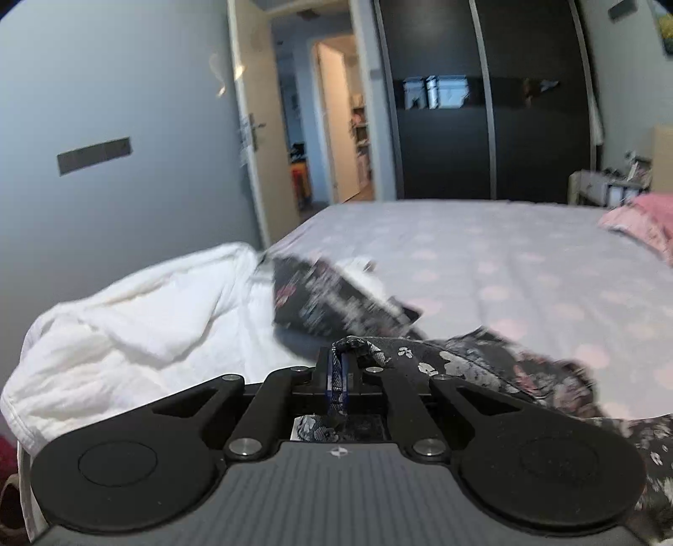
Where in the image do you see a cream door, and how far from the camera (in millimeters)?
(257, 138), 1881 millimeters

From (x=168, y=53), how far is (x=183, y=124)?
1.495ft

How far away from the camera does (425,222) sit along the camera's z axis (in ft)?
3.657

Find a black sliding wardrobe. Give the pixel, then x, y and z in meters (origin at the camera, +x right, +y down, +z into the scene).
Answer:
[483,105], at (1.045, -1.279, 1.855)

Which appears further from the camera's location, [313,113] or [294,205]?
[313,113]

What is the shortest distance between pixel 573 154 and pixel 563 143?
0.118m

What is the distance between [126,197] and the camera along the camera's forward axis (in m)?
1.185

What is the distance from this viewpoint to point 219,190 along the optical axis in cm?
173.3

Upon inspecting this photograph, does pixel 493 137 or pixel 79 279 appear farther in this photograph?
pixel 493 137

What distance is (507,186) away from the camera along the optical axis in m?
2.041

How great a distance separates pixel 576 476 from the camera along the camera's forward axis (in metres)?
0.039

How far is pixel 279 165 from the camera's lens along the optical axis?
7.335 ft

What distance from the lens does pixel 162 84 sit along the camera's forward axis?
1.224 meters

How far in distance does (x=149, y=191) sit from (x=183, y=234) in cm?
31.3

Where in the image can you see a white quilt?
[139,319]

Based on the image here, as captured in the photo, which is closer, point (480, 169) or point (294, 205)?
point (480, 169)

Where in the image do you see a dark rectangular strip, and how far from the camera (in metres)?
(95, 156), 0.988 metres

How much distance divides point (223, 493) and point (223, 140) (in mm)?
2008

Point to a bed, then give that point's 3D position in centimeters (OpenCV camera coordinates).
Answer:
[483,252], at (40.3, -7.9, 81.6)

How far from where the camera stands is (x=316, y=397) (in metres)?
0.093

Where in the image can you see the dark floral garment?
(462, 365)

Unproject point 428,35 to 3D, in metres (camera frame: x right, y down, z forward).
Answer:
(0.654, -1.817, 1.733)

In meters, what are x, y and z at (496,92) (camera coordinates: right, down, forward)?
(1.141, -1.375, 1.777)
